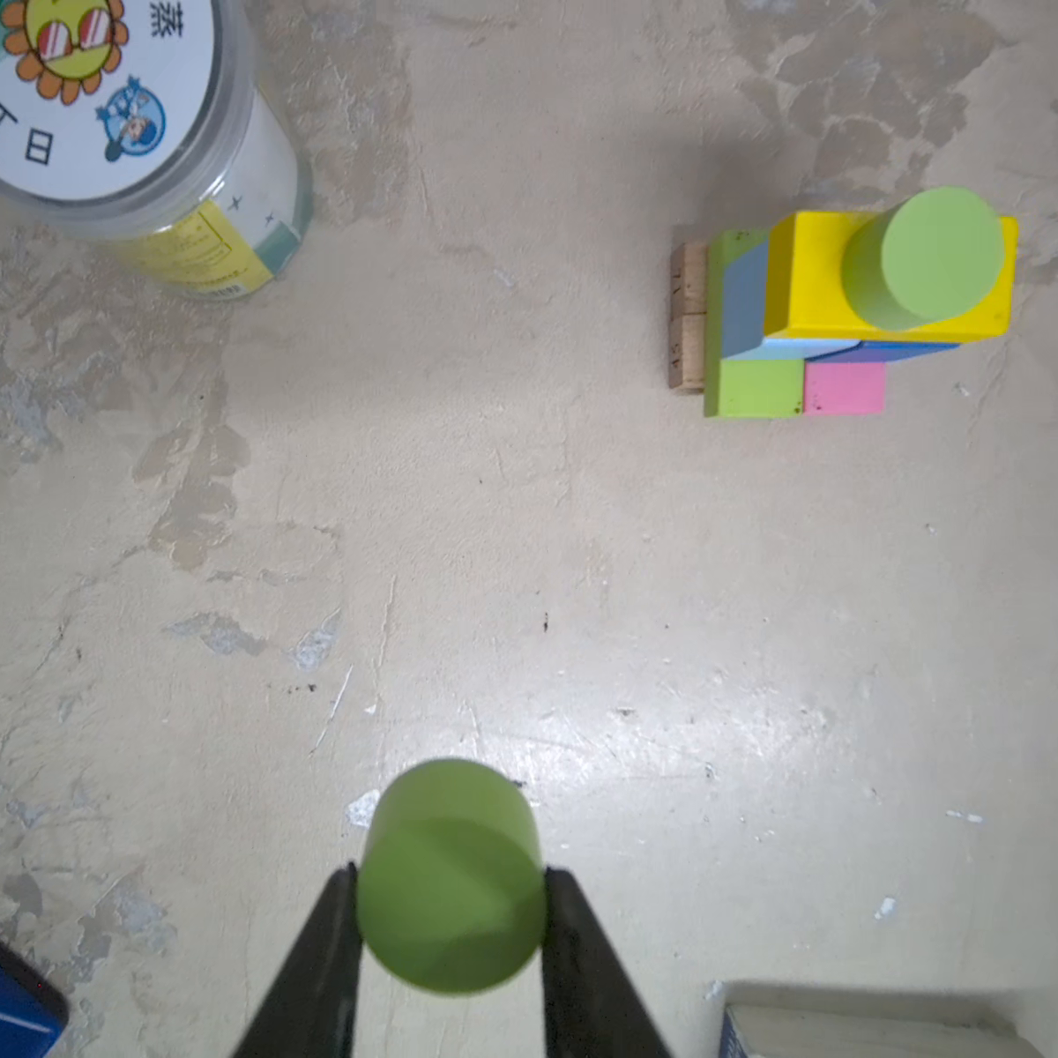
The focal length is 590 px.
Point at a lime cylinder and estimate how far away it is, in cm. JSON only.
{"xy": [453, 868], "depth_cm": 8.7}
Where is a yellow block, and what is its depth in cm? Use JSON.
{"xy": [806, 244], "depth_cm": 16.4}
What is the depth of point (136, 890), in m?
0.258
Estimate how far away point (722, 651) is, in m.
0.247
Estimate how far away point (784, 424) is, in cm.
23.9
